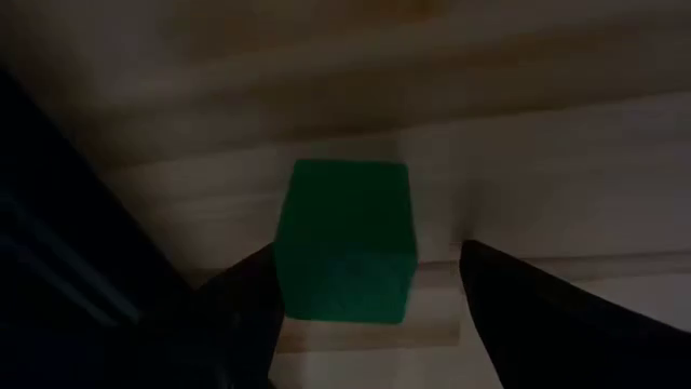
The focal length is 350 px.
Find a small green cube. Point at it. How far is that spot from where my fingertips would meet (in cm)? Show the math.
Where the fingertips would meet: at (380, 258), depth ≈ 11.0 cm
Small green cube: at (346, 240), depth ≈ 7.1 cm
Ahead = object depth - fingertip depth = 7.1 - 11.0 = -3.9 cm
Right of the fingertips ≈ -1.0 cm
Down from the fingertips ≈ -1.0 cm
Straight-line distance = √(ahead² + right² + down²) = √((-3.9)² + (-1.0)² + (-1.0)²) = 4.1 cm
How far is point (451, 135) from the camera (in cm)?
7.9
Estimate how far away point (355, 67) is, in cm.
6.9
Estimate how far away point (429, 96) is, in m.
0.073
